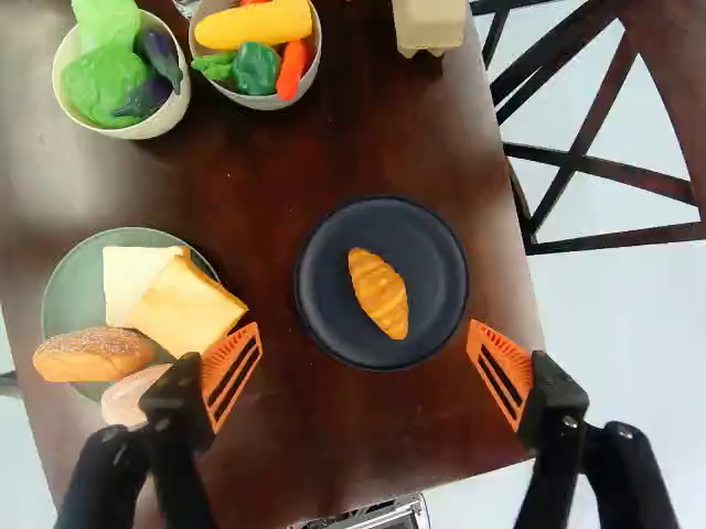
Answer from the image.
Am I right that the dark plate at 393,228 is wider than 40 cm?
nope
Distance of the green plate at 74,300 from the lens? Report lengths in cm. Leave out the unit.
36.6
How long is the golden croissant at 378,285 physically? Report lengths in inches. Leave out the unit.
4.8
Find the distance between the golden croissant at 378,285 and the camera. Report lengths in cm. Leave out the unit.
35.8
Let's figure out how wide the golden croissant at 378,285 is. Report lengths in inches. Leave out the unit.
2.6
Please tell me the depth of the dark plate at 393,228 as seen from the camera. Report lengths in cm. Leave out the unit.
40.0
